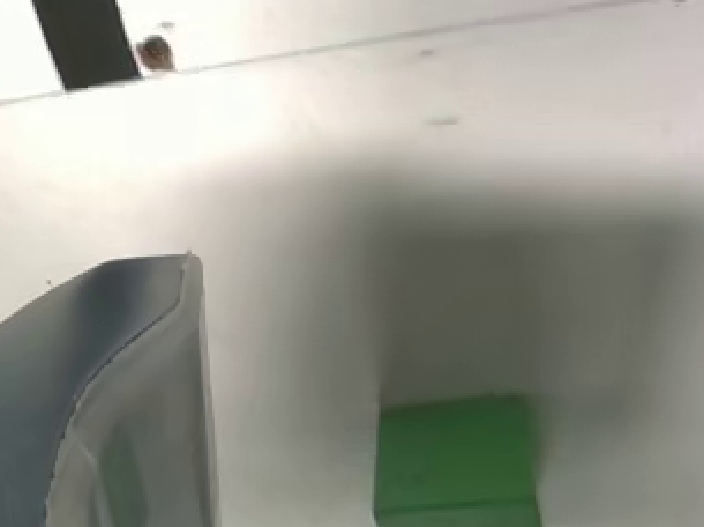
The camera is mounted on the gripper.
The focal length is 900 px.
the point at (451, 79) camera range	210 mm
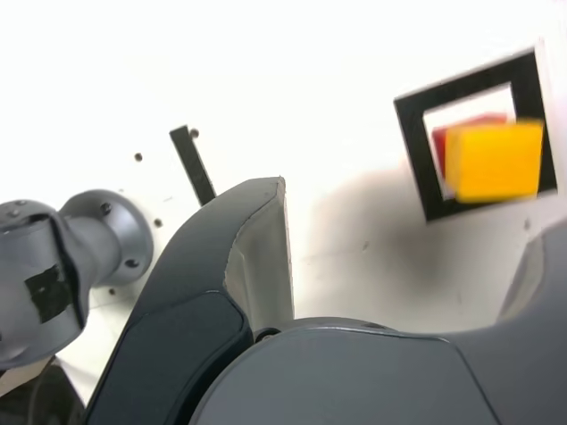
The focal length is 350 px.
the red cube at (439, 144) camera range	270 mm
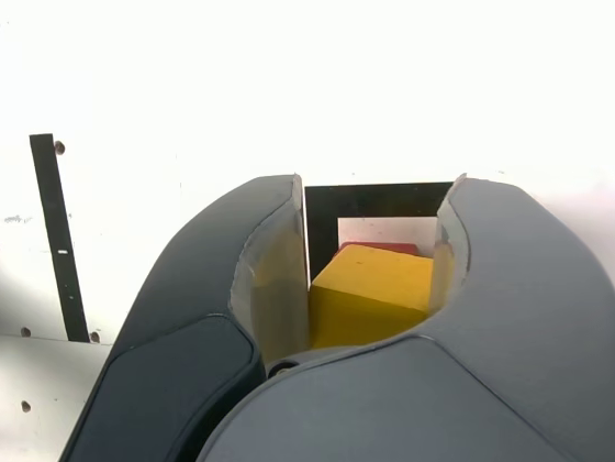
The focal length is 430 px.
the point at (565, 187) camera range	210 mm
